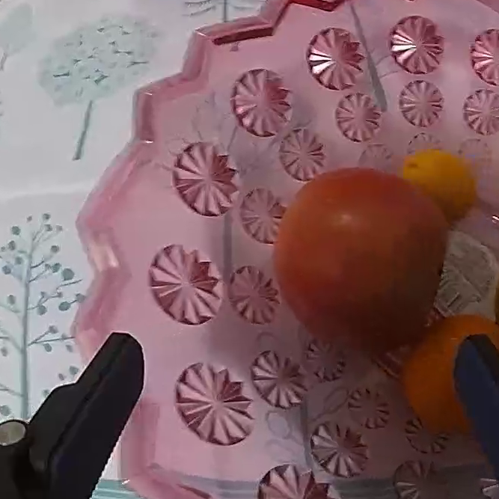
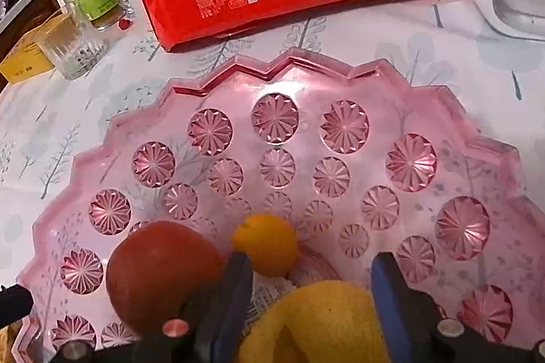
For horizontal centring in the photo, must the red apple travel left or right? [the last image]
right
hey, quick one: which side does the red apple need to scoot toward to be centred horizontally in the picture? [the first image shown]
left
